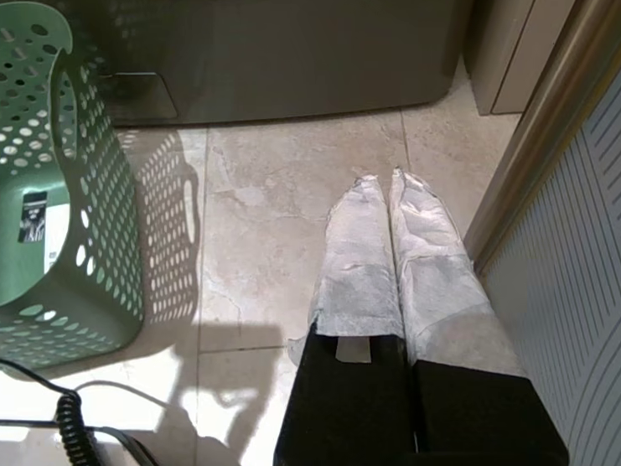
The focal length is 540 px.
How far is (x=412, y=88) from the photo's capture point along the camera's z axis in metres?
0.863

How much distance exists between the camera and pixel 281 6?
0.694m

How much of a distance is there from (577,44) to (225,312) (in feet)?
2.103

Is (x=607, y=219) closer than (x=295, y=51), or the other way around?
(x=607, y=219)

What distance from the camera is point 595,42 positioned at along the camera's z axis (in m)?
0.227

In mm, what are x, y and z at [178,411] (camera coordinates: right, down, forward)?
(-173, 237, 735)

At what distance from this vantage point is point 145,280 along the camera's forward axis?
0.824 metres

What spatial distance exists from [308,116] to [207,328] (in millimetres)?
384

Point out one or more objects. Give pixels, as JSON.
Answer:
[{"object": "coiled black cable", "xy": [75, 447]}]

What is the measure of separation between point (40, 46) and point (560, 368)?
0.702 m

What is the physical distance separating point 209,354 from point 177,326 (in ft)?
0.215

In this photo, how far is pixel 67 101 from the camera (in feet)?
2.002

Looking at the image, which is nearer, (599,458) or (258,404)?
(599,458)

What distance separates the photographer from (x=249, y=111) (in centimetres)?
88.4

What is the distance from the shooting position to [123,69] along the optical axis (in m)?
0.802

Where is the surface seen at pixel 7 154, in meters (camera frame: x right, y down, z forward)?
(-0.457, -0.119, 0.839)

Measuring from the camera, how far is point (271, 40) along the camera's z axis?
748 mm
